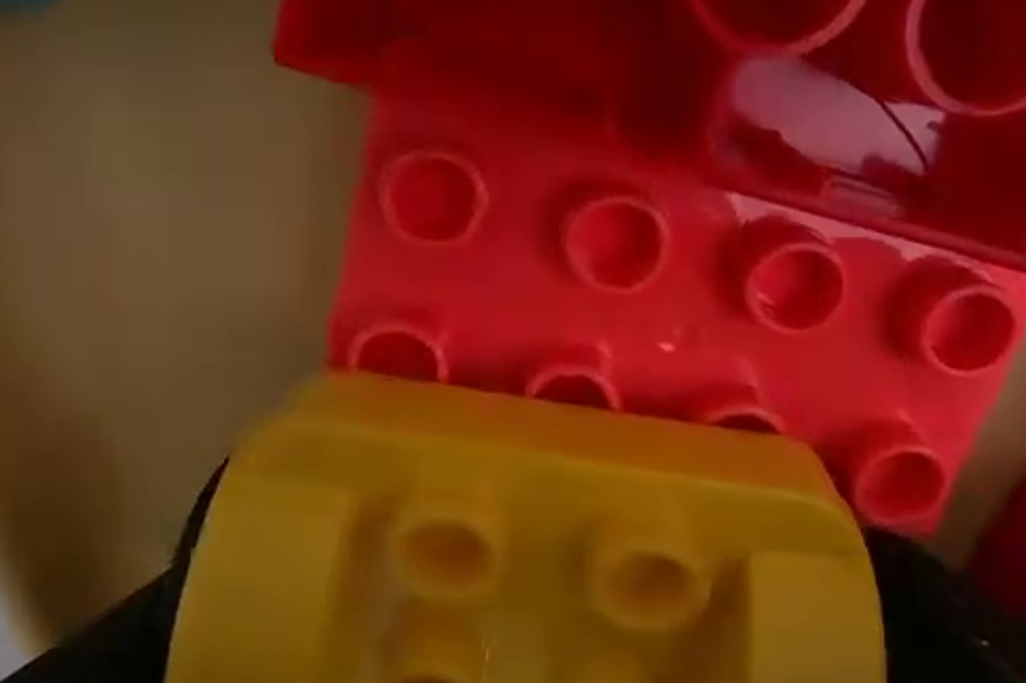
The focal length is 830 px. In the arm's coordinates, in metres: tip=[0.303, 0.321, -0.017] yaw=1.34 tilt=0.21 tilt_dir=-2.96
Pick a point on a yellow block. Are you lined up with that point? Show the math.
Yellow block: at (532, 457)
Spot straight below the gripper: (551, 584)
Gap right in the picture ≈ 0.001 m
Gap up in the picture ≈ 0.028 m
Picture right, in the arm's axes = (cos(yaw), sin(yaw)) = (cos(1.34), sin(1.34)) = (0.229, 0.973)
Picture up, in the arm's axes = (-sin(yaw), cos(yaw)) = (-0.973, 0.229)
Move = gap right * picture right + gap up * picture up = 0.001 * (0.229, 0.973) + 0.028 * (-0.973, 0.229) = (-0.027, 0.007) m
Target = tip + move = (0.303, 0.321) + (-0.027, 0.007) = (0.276, 0.328) m
Length of the move = sqrt((-0.027)^2 + 0.007^2) = 0.028 m
Lined up (within 0.02 m)? 0.028 >= 0.02, so no
